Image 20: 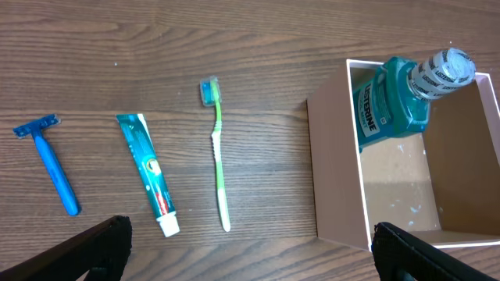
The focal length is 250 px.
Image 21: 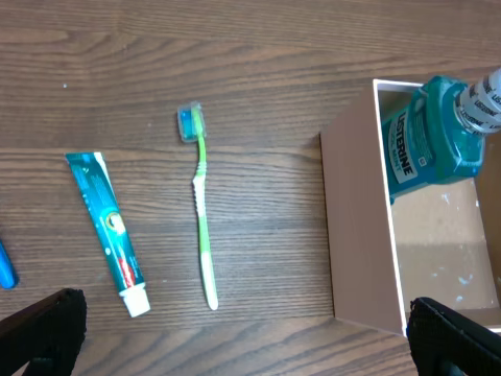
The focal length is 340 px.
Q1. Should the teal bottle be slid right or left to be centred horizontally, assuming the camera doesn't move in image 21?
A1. Left.

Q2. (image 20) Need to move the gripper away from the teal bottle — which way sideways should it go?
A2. Left.

